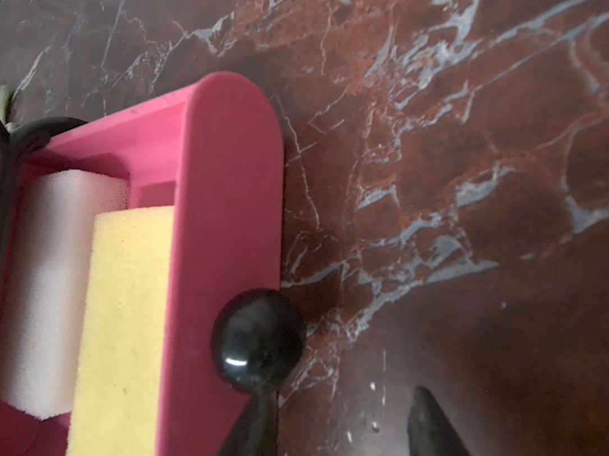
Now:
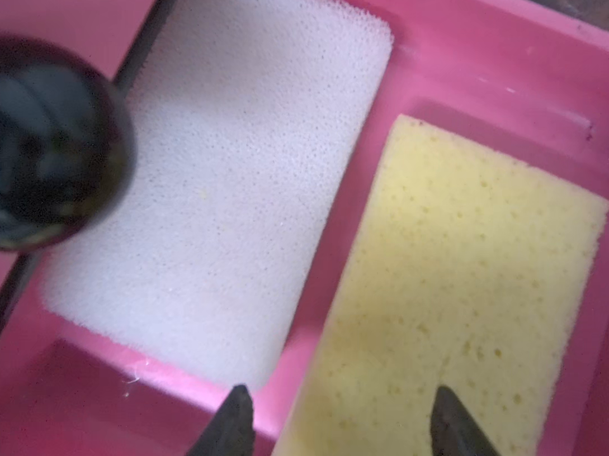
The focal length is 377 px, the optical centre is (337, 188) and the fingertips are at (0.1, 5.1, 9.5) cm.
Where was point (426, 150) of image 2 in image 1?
[107, 229]
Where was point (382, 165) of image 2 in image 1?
[93, 251]
